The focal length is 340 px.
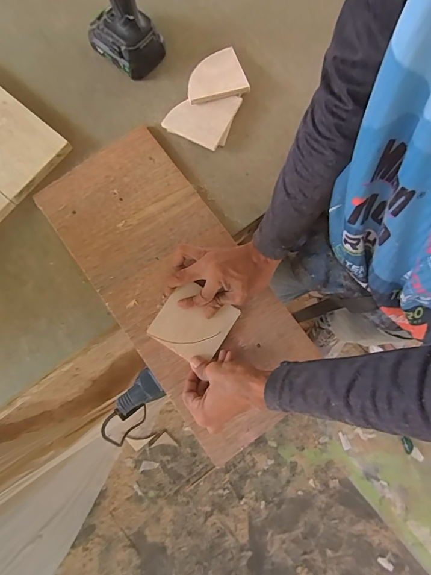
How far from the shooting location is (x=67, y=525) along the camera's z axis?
3.440 feet

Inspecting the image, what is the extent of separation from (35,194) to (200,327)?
0.33m

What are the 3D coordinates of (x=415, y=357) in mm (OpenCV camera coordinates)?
(186, 65, 317)

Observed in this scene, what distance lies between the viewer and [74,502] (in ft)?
3.48

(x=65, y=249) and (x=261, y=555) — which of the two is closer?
(x=65, y=249)

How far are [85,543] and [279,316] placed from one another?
1106mm

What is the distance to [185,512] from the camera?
1.13m

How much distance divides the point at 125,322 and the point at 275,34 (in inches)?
21.81

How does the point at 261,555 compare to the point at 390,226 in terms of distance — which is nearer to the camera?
the point at 390,226

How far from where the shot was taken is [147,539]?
3.626 feet

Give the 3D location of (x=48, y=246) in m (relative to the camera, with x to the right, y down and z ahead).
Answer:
(-0.261, -0.065, 0.534)

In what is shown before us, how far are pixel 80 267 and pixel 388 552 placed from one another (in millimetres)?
1314

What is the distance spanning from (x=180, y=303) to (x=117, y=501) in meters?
0.98

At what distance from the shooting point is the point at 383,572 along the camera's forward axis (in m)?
1.11

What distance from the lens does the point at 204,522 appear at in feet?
3.67

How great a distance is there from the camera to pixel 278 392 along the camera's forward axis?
37.5cm

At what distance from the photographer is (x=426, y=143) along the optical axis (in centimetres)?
25.8

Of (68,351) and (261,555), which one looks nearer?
(68,351)

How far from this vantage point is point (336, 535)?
1120mm

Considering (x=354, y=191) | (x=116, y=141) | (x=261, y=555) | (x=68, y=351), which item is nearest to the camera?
(x=354, y=191)

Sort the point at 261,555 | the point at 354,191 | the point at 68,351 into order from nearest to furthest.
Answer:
the point at 354,191, the point at 68,351, the point at 261,555

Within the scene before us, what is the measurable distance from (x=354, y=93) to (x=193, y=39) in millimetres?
408

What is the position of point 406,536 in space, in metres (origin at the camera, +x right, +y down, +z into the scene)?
(0.629, 0.820, 1.127)
